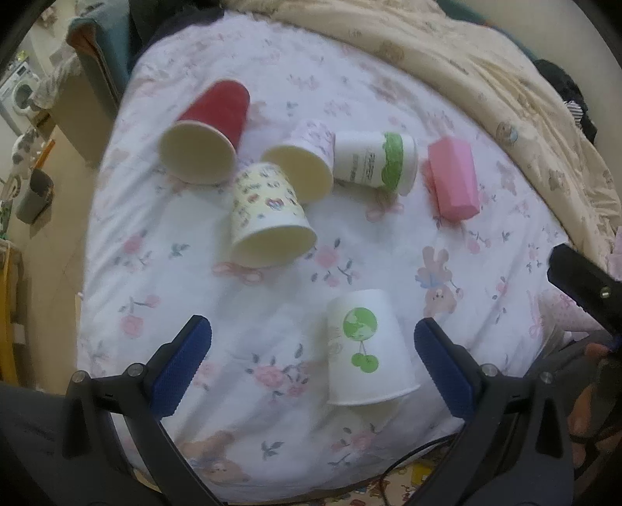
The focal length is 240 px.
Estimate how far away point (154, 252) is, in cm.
19.6
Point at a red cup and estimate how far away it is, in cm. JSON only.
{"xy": [197, 148], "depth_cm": 19.2}
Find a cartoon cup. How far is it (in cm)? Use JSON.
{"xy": [271, 231], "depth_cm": 16.2}
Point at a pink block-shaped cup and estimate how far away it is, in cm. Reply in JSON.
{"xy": [450, 155], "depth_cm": 24.1}
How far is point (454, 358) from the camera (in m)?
0.072
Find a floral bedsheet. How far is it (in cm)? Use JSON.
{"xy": [253, 424], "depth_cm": 15.3}
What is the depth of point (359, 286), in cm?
22.1
